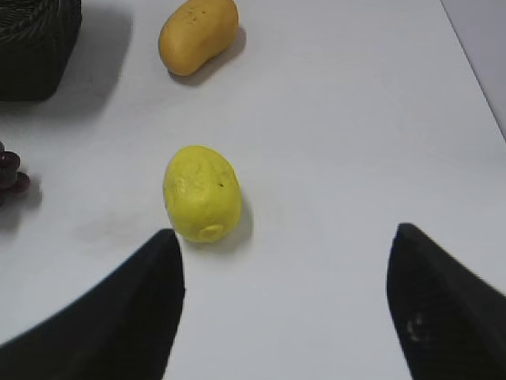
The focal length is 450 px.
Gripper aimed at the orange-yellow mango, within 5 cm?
No
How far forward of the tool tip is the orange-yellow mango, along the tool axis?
About 38.3 cm.
